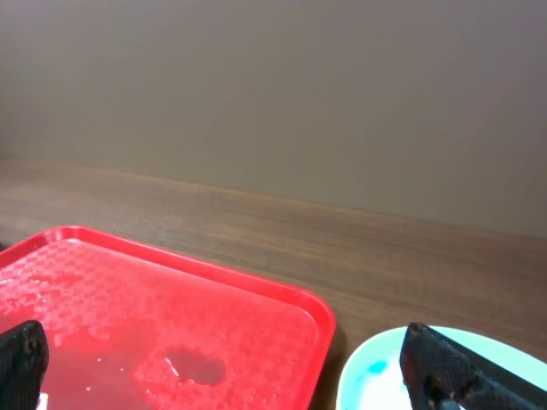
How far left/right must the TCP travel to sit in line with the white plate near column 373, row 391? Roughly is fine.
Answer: It comes to 11 cm to the right.
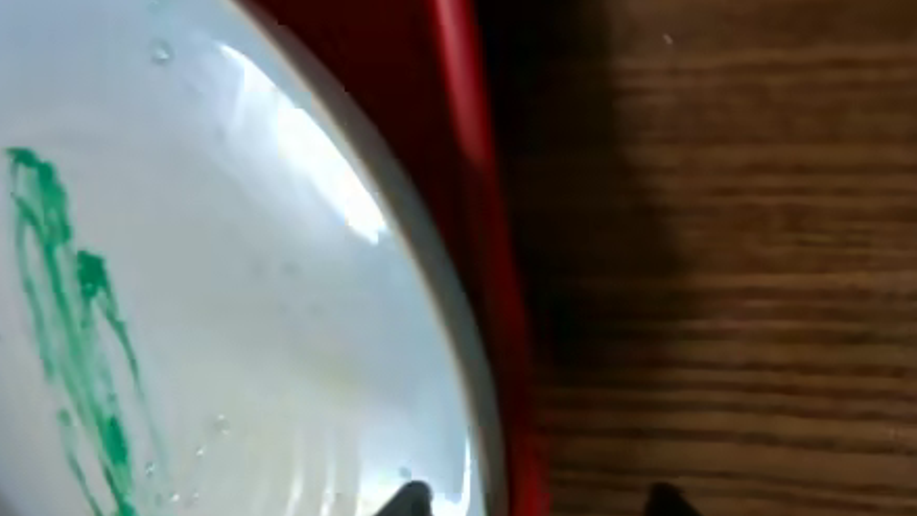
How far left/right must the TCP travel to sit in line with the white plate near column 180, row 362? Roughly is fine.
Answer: It comes to 7 cm to the left.
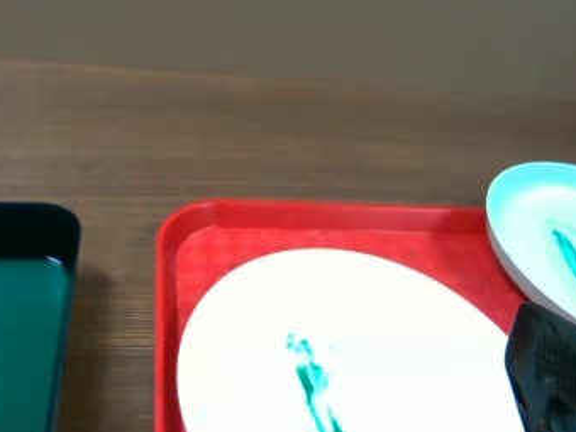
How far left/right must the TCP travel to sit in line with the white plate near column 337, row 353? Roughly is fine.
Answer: It comes to 6 cm to the right.
